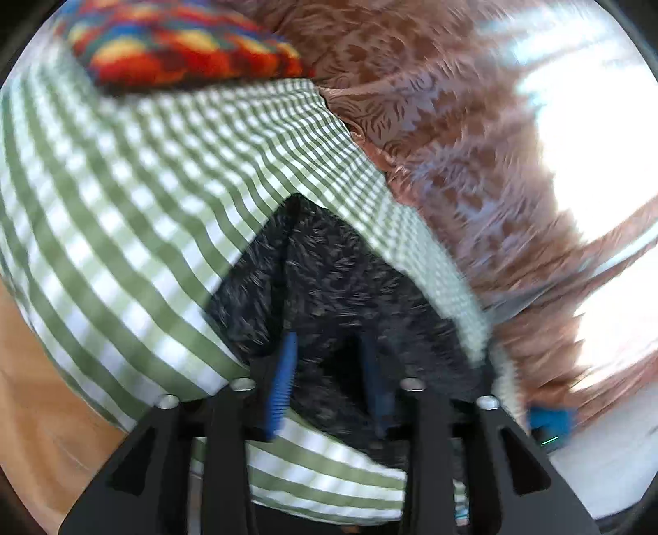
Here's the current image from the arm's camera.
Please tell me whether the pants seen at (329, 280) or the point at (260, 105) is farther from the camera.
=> My answer is the point at (260, 105).
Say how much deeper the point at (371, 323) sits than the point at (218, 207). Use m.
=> The point at (371, 323) is 0.040 m farther back.
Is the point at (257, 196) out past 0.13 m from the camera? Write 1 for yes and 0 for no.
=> 1
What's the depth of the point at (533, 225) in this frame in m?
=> Roughly 0.466 m.
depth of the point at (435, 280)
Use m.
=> I'd estimate 0.455 m.
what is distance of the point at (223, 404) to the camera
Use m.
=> The point at (223, 404) sits about 0.065 m away.
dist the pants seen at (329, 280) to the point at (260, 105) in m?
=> About 0.262 m.
